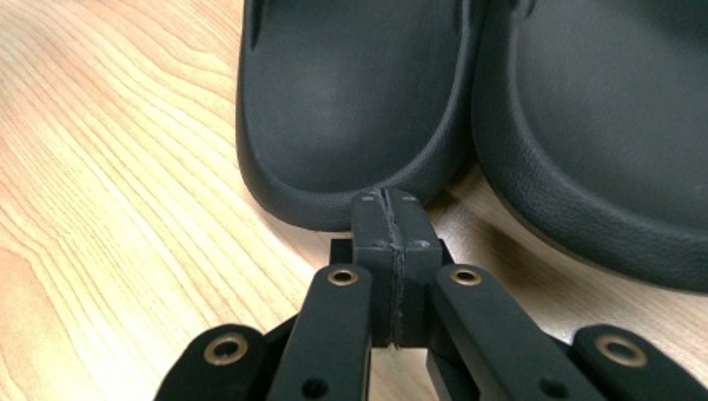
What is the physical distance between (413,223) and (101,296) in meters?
0.125

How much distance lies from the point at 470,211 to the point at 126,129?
0.161 meters

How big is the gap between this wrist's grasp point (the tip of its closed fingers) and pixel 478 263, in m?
0.037

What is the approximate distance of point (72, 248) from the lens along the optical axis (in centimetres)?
14.8

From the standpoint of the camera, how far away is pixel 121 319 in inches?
5.14

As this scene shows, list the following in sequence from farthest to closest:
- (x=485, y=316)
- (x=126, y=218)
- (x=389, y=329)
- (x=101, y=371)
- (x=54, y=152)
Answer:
(x=54, y=152), (x=126, y=218), (x=101, y=371), (x=389, y=329), (x=485, y=316)

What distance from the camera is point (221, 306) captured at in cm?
12.7

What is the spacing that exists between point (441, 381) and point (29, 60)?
0.274m

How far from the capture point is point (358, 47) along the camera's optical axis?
0.451ft

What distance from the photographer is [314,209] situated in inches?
3.95

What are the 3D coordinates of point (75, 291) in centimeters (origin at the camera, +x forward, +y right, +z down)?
(13.9, -10.7, 3.5)

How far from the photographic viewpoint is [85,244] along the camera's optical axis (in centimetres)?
14.7

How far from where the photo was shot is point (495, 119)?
96 millimetres

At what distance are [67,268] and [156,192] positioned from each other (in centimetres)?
4.4

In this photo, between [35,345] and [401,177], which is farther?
[35,345]

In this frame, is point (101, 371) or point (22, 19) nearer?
point (101, 371)

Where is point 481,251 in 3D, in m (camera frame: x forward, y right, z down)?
(0.122, 0.043, 0.017)

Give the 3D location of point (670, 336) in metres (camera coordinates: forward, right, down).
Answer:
(0.103, 0.091, 0.039)

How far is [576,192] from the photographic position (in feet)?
0.269

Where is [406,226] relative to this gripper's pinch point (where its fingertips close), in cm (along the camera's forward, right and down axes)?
(-3.1, 0.3, -0.1)

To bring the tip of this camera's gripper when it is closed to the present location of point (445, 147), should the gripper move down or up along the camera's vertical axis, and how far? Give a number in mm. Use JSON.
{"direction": "up", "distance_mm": 21}

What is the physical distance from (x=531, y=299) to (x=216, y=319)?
105mm

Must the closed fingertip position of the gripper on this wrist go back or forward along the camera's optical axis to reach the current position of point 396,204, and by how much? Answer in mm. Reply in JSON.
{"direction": "back", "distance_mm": 22}

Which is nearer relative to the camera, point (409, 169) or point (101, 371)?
point (409, 169)

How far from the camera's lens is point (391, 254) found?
76 millimetres

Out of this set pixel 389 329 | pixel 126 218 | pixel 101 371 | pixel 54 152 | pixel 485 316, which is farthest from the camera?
pixel 54 152

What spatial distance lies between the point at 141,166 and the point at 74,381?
0.086 metres
